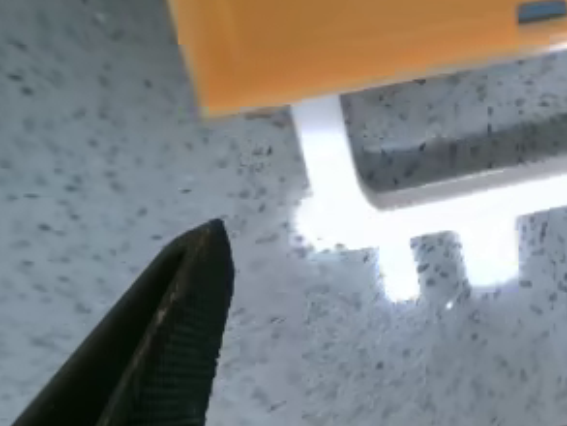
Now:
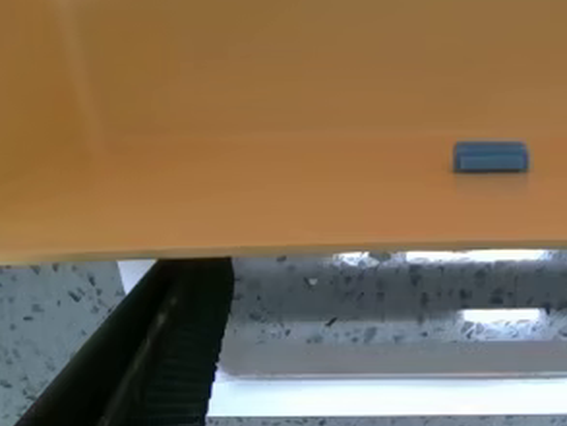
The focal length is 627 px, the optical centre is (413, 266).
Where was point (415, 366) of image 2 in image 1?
[490, 172]
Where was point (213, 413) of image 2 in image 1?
[343, 241]
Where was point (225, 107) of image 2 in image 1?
out of view
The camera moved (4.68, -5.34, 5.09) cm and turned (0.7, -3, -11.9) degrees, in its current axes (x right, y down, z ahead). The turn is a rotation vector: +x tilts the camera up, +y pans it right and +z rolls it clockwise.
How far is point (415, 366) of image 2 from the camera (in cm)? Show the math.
Match in image 1: (490, 172)
Lens distortion: small
With the camera's turn undone = (490, 172) rotated by (-0.7, 3, 11.9) degrees = (540, 200)
Parallax in y = 200 − 366 = -166 px
Pixels from centre = 200 − 266 = -66 px
Depth = (focal length × move down − pixels from centre × move ahead) / parallax = (627 × (-5.34) − (-66) × 5.09) / (-166) = (-3348.18 − (-335.94)) / (-166) = -3012.24 / (-166) = 18.1 cm
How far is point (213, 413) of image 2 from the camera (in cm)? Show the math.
Match in image 1: (343, 241)
Lens distortion: small
With the camera's turn undone = (343, 241) rotated by (-0.7, 3, 11.9) degrees = (382, 238)
Parallax in y = 238 − 413 = -175 px
Pixels from centre = 238 − 266 = -28 px
Depth = (focal length × move down − pixels from centre × move ahead) / parallax = (627 × (-5.34) − (-28) × 5.09) / (-175) = (-3348.18 − (-142.52)) / (-175) = -3205.66 / (-175) = 18.3 cm
